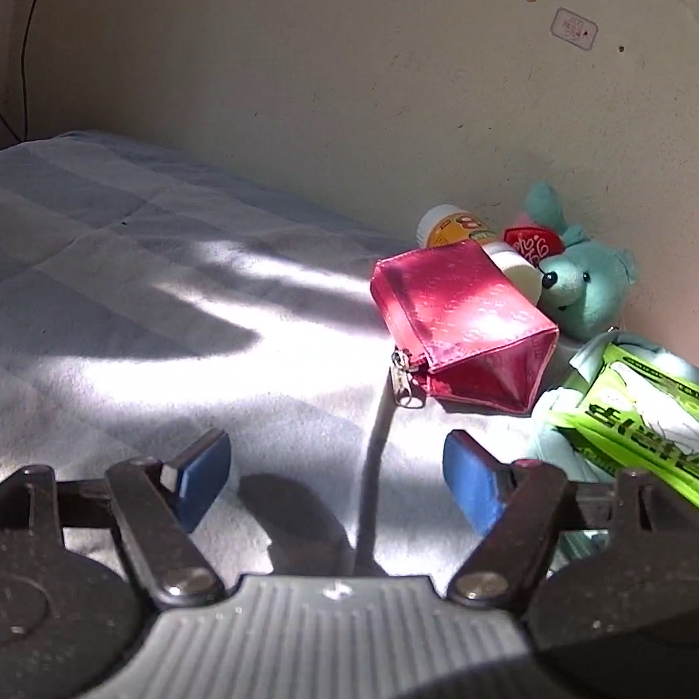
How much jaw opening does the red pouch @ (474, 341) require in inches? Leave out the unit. 2.9
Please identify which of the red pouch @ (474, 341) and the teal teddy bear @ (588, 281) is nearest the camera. red pouch
